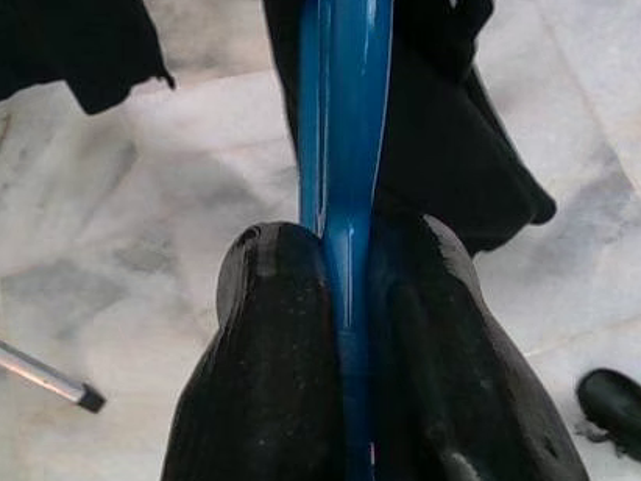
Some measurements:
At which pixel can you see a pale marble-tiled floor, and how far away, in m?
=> column 13, row 292, 0.886 metres
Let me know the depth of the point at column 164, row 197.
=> Approx. 0.904 metres.
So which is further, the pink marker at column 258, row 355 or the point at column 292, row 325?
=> Not found.
